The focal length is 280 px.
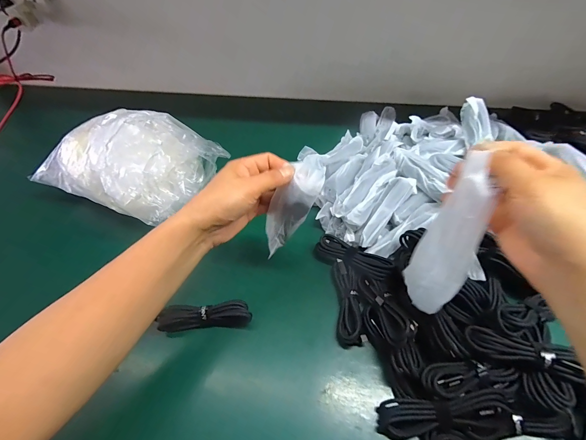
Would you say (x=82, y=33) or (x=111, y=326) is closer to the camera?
(x=111, y=326)

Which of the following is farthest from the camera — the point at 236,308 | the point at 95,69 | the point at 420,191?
the point at 95,69

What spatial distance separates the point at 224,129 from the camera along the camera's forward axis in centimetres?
83.4

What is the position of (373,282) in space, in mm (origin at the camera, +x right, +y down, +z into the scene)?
(101, 78, 353)

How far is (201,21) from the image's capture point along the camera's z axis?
941mm

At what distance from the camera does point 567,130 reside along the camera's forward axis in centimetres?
55.9

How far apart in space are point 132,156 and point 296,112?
571 millimetres

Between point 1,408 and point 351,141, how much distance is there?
0.53 m

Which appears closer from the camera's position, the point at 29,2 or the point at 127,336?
the point at 127,336

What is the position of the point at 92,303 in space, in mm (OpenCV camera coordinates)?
(-160, 66, 224)

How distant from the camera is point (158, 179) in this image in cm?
41.2

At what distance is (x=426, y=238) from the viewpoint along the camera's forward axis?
26.9cm

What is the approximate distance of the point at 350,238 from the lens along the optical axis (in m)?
0.40

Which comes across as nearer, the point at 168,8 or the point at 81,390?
the point at 81,390

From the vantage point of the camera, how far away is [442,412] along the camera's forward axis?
25.9cm

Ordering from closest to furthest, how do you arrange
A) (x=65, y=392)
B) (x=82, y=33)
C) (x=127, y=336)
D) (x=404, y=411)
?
(x=65, y=392) < (x=127, y=336) < (x=404, y=411) < (x=82, y=33)

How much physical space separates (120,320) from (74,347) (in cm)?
3.4

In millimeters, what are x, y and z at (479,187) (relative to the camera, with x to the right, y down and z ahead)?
(146, -25, 220)

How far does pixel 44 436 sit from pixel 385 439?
289 mm

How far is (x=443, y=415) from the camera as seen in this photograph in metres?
0.26

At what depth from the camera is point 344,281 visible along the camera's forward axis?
1.209 feet

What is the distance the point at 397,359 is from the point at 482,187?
0.19 metres

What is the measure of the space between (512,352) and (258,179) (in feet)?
0.97
